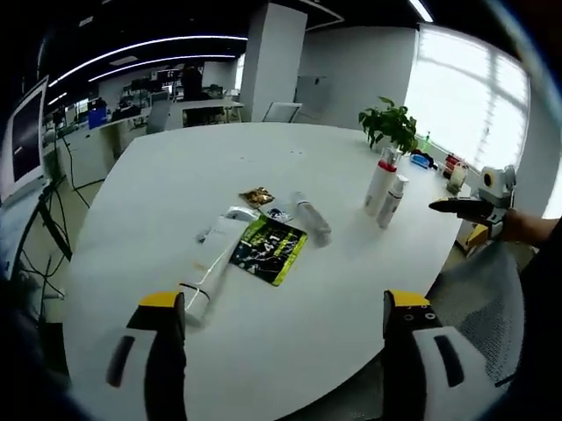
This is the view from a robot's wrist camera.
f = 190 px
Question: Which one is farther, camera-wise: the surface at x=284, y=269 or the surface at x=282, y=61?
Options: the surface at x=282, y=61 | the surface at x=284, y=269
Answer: the surface at x=282, y=61

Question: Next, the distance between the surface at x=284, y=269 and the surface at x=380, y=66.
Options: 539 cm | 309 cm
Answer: 309 cm

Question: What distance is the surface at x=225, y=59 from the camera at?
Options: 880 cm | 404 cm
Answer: 404 cm

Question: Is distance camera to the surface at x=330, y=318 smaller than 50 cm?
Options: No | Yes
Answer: Yes

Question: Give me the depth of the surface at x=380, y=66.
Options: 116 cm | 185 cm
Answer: 185 cm

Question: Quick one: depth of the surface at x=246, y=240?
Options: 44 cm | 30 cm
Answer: 30 cm

